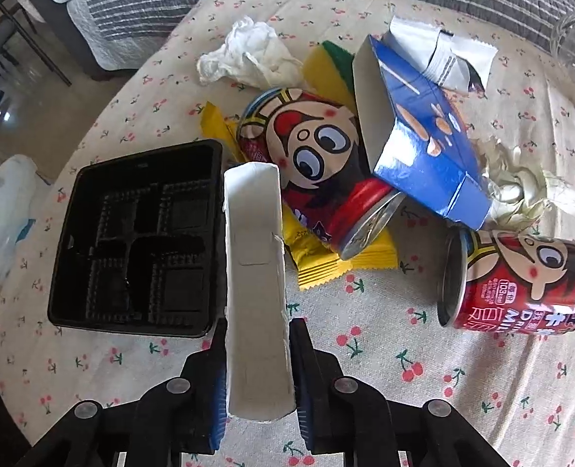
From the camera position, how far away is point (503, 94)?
20.6 centimetres

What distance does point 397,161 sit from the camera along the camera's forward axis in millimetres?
108

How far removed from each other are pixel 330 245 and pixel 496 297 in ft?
0.26

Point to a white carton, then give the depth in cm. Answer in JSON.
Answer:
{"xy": [258, 288], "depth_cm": 10.6}

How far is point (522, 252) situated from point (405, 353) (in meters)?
0.08

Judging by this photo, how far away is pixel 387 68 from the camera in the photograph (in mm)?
128

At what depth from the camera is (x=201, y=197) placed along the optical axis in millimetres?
197

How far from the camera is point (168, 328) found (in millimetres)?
136

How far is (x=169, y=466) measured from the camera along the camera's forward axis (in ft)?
0.15

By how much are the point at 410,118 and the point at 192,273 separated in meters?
0.14

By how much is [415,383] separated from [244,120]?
0.543ft

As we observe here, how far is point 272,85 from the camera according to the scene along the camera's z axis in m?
0.21

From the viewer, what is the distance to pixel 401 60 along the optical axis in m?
0.15

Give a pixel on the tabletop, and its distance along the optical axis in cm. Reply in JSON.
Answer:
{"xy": [460, 398], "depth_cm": 13.2}

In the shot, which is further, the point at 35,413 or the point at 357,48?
the point at 357,48

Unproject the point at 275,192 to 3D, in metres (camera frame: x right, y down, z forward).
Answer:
(-0.005, -0.016, 0.121)

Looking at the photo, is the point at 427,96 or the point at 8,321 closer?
the point at 427,96

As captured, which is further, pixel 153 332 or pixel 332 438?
pixel 153 332

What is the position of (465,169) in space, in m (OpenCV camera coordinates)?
(0.078, -0.028, 0.116)
